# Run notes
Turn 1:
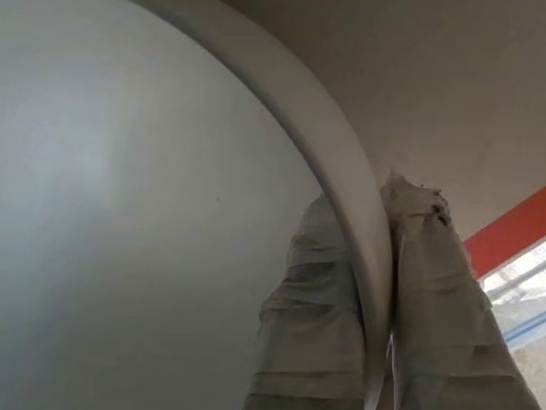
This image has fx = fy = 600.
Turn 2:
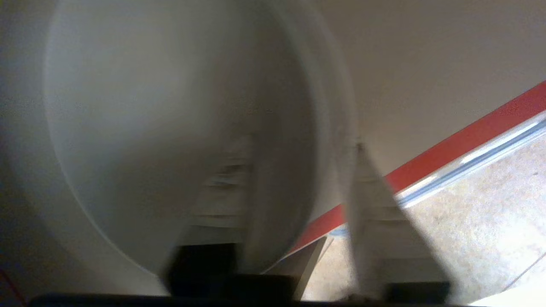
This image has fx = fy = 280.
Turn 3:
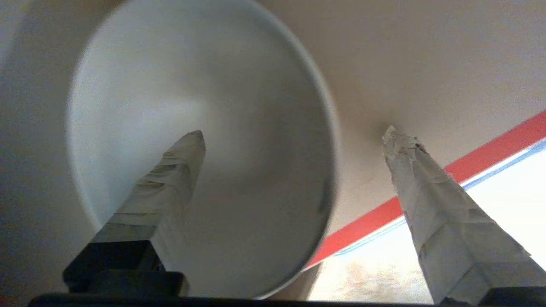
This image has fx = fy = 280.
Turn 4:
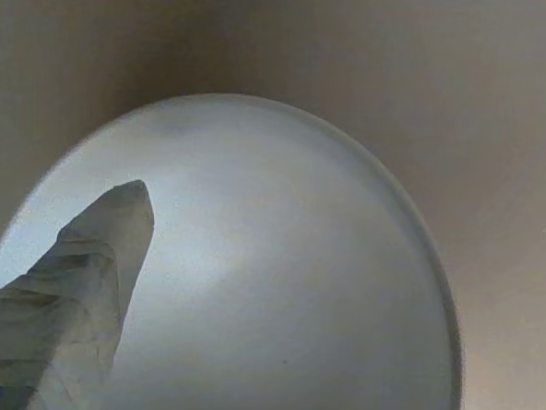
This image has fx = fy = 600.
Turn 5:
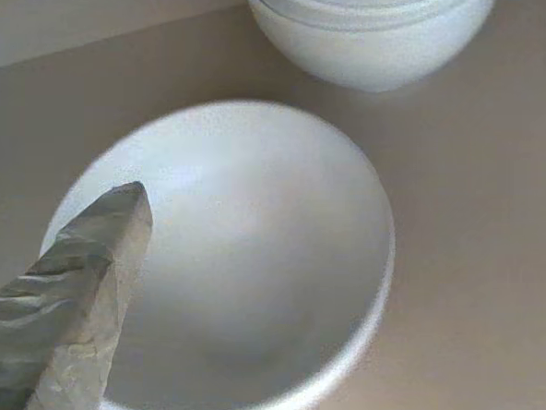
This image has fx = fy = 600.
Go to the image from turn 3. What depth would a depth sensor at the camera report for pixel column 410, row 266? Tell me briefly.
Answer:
Close to 59.7 cm.
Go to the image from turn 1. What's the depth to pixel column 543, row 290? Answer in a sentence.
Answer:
The camera is 31.2 cm from pixel column 543, row 290.
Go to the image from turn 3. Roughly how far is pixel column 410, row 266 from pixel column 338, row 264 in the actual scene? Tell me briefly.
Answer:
15.5 cm
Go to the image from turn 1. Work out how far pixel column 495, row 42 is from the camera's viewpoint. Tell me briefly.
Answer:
About 12.9 cm.
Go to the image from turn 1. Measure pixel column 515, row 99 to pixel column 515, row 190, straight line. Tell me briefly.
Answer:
2.1 cm or so.
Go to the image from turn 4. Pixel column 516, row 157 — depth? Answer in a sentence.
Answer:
That's 16.8 cm.
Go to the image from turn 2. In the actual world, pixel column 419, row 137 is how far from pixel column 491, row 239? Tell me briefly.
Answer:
Somewhere around 59.4 cm.
